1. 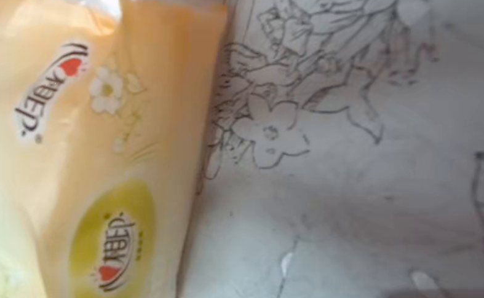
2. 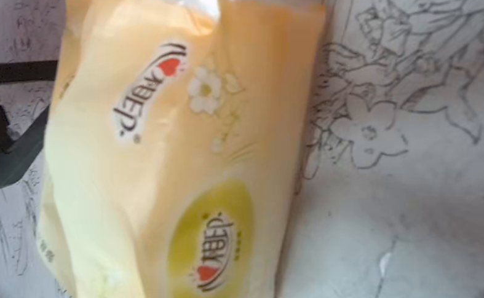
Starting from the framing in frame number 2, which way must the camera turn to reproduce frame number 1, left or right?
Right.
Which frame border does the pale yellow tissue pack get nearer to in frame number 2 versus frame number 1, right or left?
Right.
